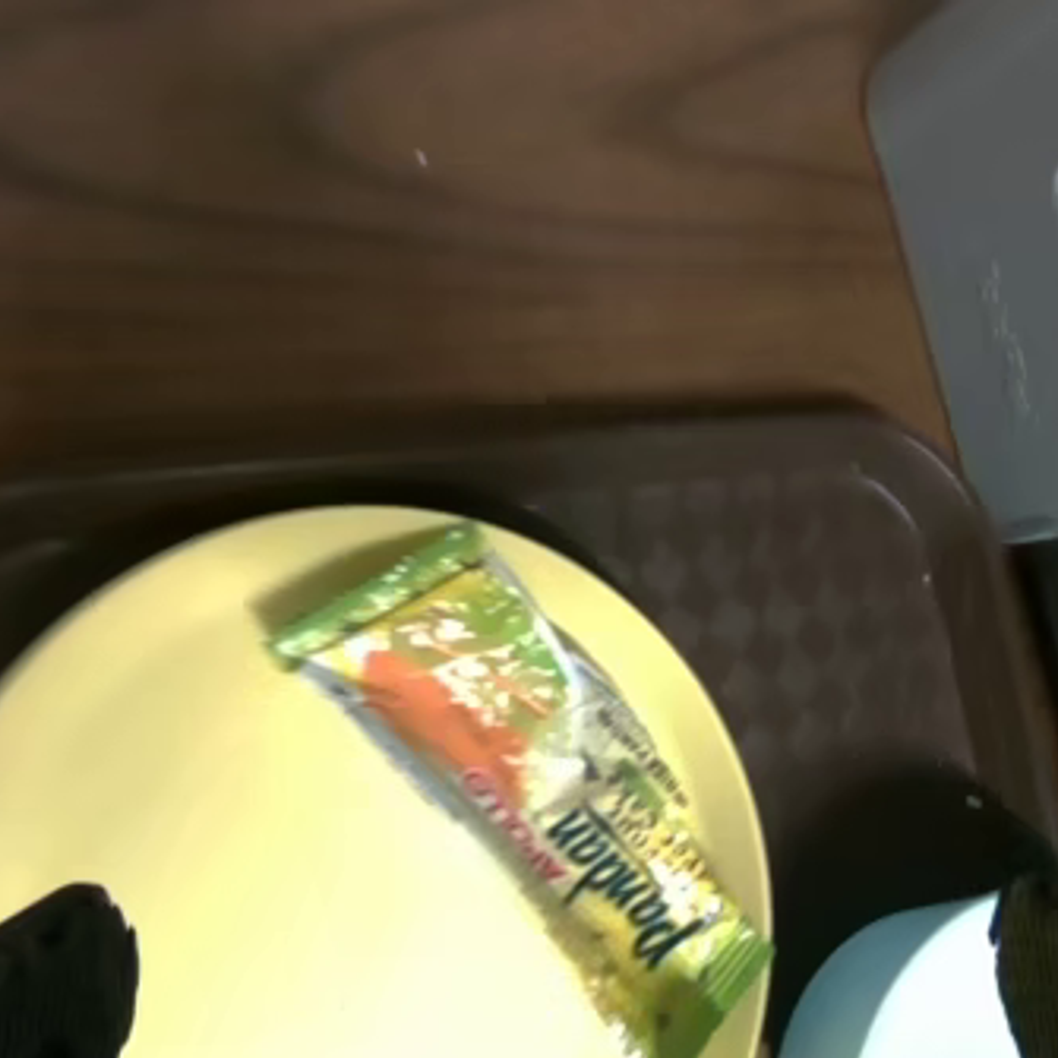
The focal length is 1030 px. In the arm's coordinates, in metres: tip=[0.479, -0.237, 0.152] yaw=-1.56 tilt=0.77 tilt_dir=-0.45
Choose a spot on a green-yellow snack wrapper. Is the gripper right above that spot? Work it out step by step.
Green-yellow snack wrapper: pixel (519, 775)
Going straight down, the gripper lands at: (285, 853)
Error right in the picture ≈ 0.053 m
Error up in the picture ≈ 0.017 m
Picture right, in the arm's axes = (cos(yaw), sin(yaw)) = (cos(-1.56), sin(-1.56)) = (0.011, -1.000)
Picture up, in the arm's axes = (-sin(yaw), cos(yaw)) = (1.000, 0.011)
Move = error right * picture right + error up * picture up = 0.053 * (0.011, -1.000) + 0.017 * (1.000, 0.011) = (0.018, -0.053) m
Target = tip + move = (0.479, -0.237) + (0.018, -0.053) = (0.497, -0.290) m
Length of the move = sqrt(0.018^2 + (-0.053)^2) = 0.056 m
Lined up (within 0.02 m)? 0.056 >= 0.02, so no
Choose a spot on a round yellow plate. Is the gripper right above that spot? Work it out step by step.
Round yellow plate: pixel (168, 838)
Going straight down, the gripper lands at: (285, 853)
Error right in the picture ≈ -0.025 m
Error up in the picture ≈ 0.003 m
Picture right, in the arm's axes = (cos(yaw), sin(yaw)) = (cos(-1.56), sin(-1.56)) = (0.011, -1.000)
Picture up, in the arm's axes = (-sin(yaw), cos(yaw)) = (1.000, 0.011)
Move = error right * picture right + error up * picture up = -0.025 * (0.011, -1.000) + 0.003 * (1.000, 0.011) = (0.003, 0.025) m
Target = tip + move = (0.479, -0.237) + (0.003, 0.025) = (0.482, -0.212) m
Length of the move = sqrt(0.003^2 + 0.025^2) = 0.025 m
Lined up (within 0.02 m)? 0.025 >= 0.02, so no
